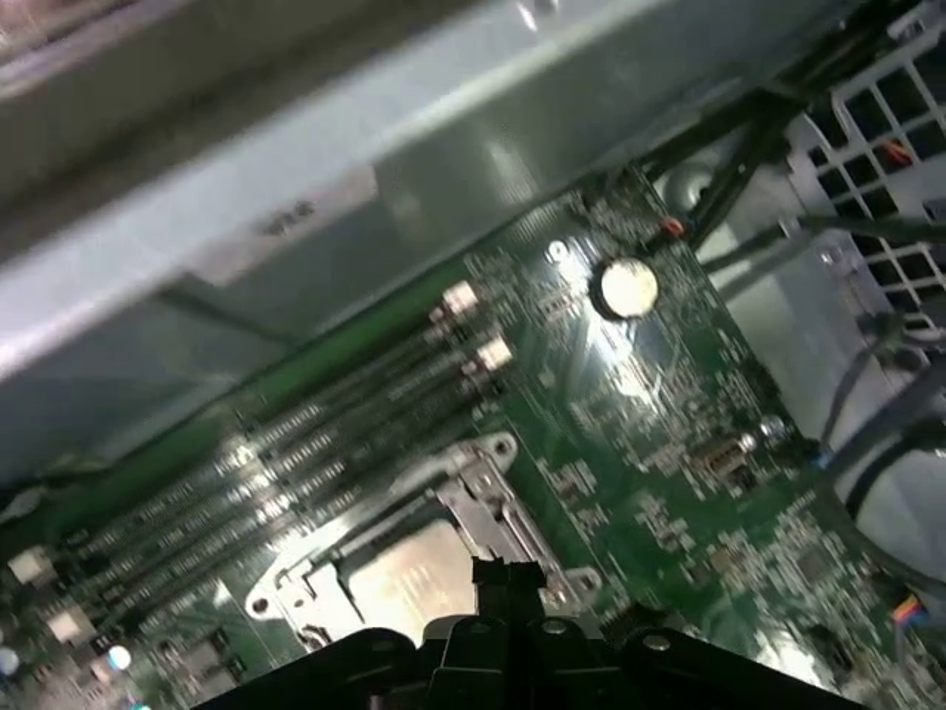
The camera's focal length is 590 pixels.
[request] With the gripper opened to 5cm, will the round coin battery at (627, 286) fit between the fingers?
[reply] Yep.
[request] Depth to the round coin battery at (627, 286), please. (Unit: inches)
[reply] 8.0
